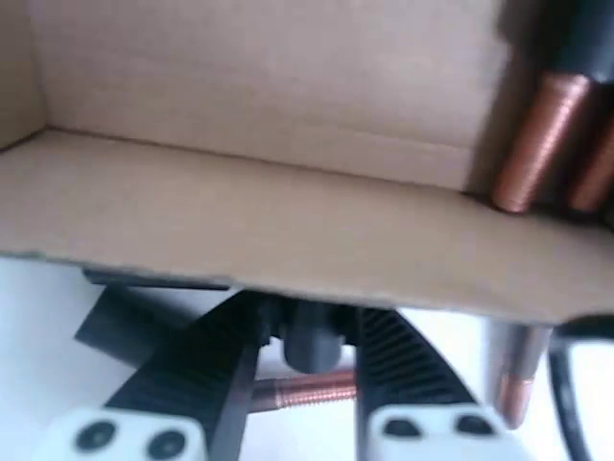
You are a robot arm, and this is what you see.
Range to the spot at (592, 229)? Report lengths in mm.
104 millimetres
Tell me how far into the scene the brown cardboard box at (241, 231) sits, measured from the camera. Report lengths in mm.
75 millimetres
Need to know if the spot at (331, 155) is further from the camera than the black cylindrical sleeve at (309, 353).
no
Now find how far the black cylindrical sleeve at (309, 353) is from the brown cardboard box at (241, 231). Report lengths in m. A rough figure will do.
0.06 metres
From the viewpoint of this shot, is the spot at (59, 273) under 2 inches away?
no
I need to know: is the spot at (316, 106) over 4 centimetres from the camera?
yes
